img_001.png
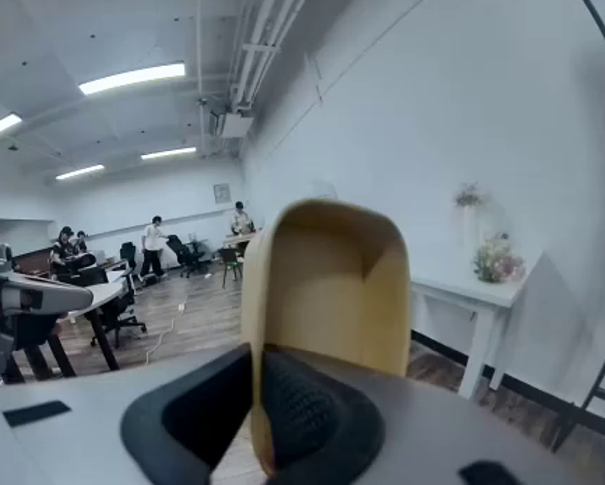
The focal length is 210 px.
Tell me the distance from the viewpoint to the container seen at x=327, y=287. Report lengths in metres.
~0.15 m
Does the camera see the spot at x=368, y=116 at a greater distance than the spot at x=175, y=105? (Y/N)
N
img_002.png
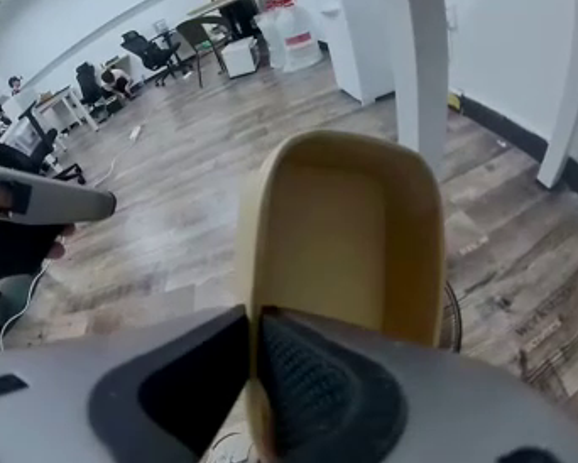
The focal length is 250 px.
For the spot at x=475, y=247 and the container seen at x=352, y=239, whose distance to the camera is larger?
the spot at x=475, y=247
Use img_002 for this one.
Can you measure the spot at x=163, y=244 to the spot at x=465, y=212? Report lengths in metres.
~0.99 m
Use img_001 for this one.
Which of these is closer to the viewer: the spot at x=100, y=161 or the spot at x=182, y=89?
the spot at x=182, y=89
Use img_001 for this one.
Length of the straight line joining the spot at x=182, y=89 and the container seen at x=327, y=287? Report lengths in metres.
~3.95 m
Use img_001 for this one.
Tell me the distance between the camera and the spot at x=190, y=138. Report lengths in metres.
~4.15 m
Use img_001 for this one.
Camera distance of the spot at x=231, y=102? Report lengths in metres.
~2.93 m
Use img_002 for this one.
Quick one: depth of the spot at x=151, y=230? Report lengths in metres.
~0.98 m
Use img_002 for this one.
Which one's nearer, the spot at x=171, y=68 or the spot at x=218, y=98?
the spot at x=218, y=98
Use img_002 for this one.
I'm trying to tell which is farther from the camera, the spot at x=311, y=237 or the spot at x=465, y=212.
the spot at x=465, y=212
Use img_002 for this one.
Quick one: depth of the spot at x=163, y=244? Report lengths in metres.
~0.90 m
